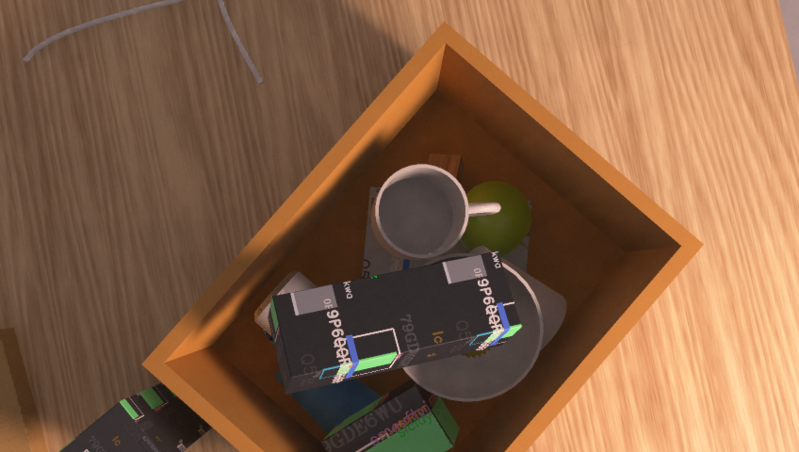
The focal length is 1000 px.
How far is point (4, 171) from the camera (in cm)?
109.3
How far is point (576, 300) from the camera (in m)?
1.082
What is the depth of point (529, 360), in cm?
92.0
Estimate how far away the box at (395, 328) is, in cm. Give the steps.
Physical size ≈ 8.4 cm
Edge pixels: (383, 274), (404, 366)
Size in the image = sqrt((404 - 383)^2 + (366 - 274)^2) = 94 px
Depth = focal length * physical size / size in the image = 1000 * 8.4 / 94 = 89.4 cm
